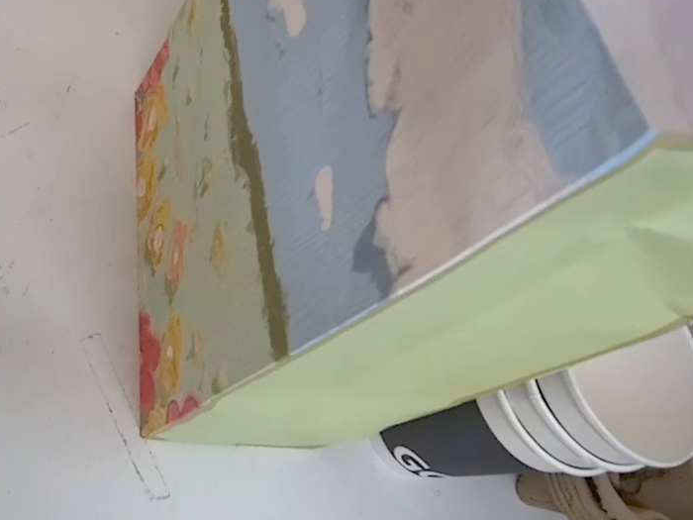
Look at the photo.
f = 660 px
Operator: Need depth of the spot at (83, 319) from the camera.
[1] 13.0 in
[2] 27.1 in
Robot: [1] 13.0 in
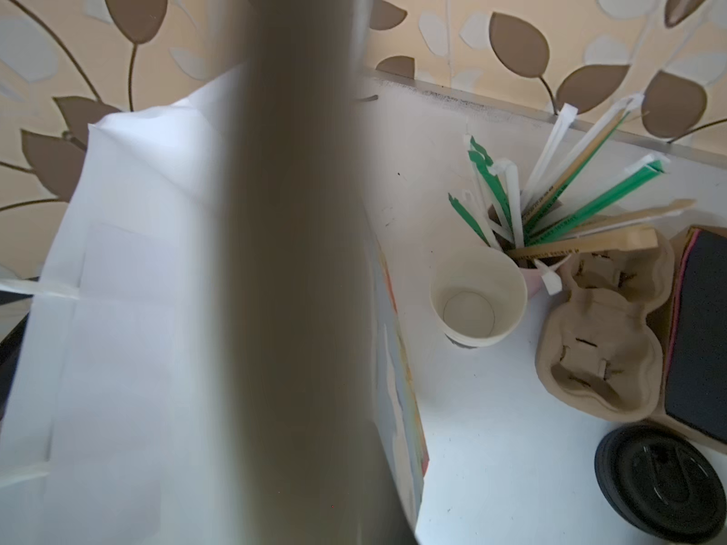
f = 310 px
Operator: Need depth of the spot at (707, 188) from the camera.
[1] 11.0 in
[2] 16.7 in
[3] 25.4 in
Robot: [2] 16.7 in
